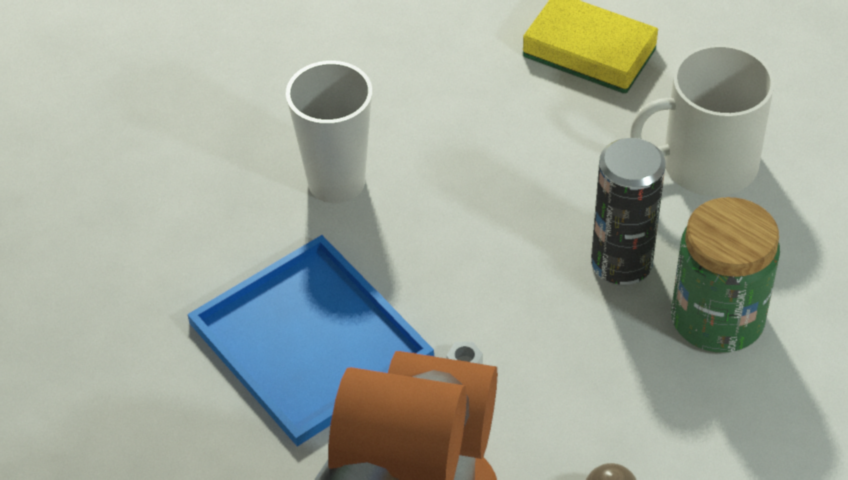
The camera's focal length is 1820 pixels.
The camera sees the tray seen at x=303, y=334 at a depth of 1.51 m.
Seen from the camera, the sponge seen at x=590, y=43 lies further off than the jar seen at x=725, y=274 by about 0.27 m.
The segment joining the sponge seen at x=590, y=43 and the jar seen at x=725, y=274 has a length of 0.35 m.
